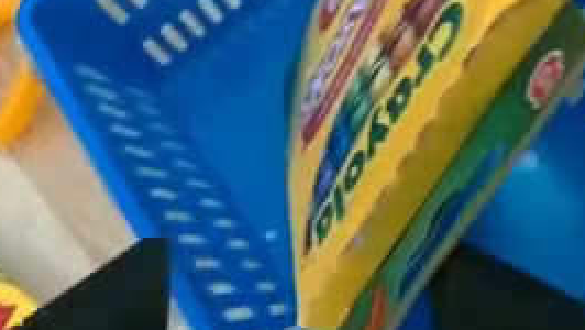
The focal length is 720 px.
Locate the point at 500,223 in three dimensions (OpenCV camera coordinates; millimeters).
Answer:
(56, 16, 199)

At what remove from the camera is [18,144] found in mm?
240

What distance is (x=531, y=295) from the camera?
86mm

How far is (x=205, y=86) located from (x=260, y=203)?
0.042 m

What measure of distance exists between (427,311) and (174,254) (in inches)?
3.02

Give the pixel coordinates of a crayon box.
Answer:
[410, 122]

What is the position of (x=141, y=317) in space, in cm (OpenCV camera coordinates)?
(-1.8, 1.8, 8.5)

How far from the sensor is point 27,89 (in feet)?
0.767

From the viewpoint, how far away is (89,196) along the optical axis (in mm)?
229

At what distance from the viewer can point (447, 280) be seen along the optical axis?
10.0 cm

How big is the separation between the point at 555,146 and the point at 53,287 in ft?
0.510

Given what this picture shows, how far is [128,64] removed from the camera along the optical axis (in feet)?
0.690

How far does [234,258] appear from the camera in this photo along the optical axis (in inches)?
7.15

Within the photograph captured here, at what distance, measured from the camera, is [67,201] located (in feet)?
0.757
